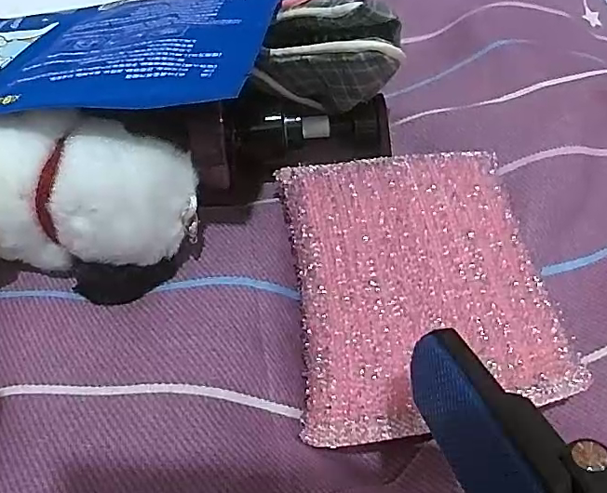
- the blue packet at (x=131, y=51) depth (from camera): 6.7 in
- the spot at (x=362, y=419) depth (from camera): 6.0 in
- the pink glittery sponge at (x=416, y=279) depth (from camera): 6.8 in
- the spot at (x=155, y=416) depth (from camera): 5.9 in
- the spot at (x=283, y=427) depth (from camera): 6.0 in
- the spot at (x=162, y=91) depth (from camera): 5.9 in
